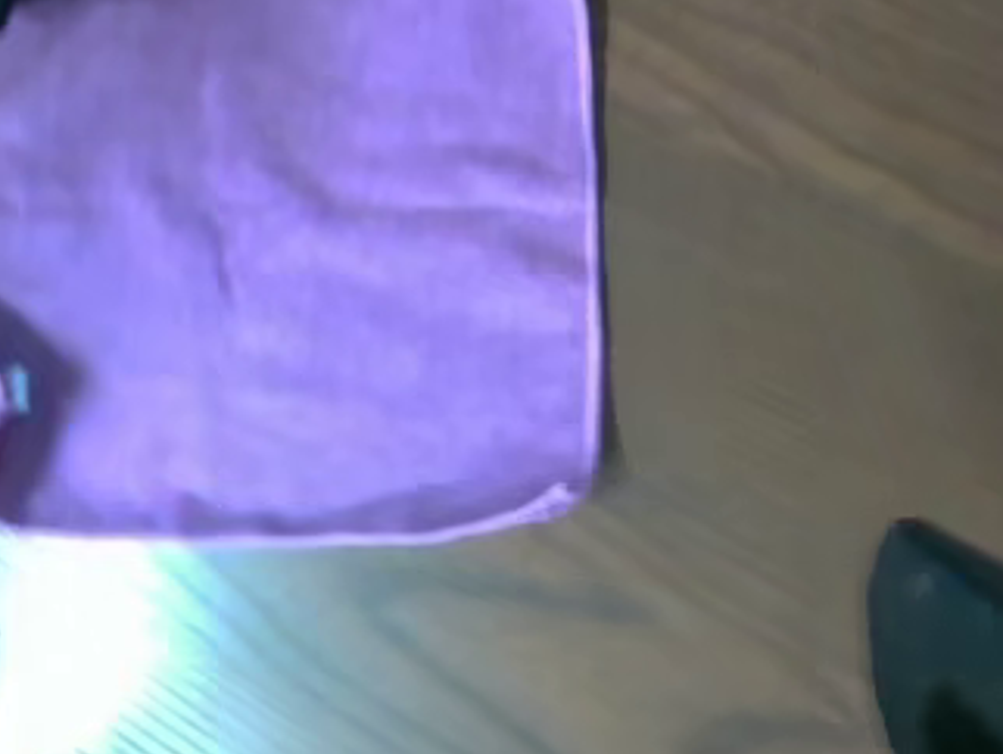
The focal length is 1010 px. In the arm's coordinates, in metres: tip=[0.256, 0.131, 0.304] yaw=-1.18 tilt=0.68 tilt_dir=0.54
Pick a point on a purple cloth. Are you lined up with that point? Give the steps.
Purple cloth: pixel (253, 232)
Spot straight below the gripper: (508, 515)
Error right in the picture ≈ -0.107 m
Error up in the picture ≈ 0.118 m
Picture right, in the arm's axes = (cos(yaw), sin(yaw)) = (cos(-1.18), sin(-1.18)) = (0.381, -0.925)
Picture up, in the arm's axes = (-sin(yaw), cos(yaw)) = (0.925, 0.381)
Move = error right × picture right + error up × picture up = -0.107 × (0.381, -0.925) + 0.118 × (0.925, 0.381) = (0.068, 0.144) m
Goal = tip + move = (0.256, 0.131) + (0.068, 0.144) = (0.324, 0.275) m
Distance to move = √(0.068² + 0.144²) = 0.159 m
Lined up (within 0.02 m)? 0.159 ≥ 0.02, so no
